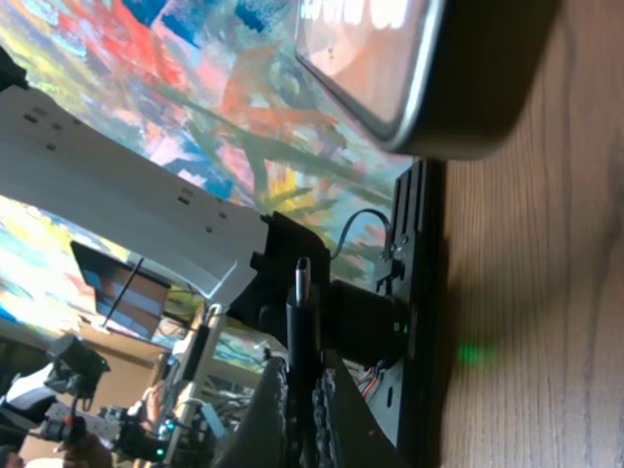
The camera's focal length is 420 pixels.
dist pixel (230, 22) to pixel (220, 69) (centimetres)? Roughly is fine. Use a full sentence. The distance separating pixel (230, 22) and pixel (220, 69) is roughly 12 cm.
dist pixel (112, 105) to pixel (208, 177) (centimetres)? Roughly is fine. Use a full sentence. The distance separating pixel (112, 105) and pixel (208, 177) is roughly 32 cm.
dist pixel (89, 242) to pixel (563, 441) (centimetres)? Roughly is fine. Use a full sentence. The distance separating pixel (89, 242) and pixel (563, 441) is roughly 167 cm.
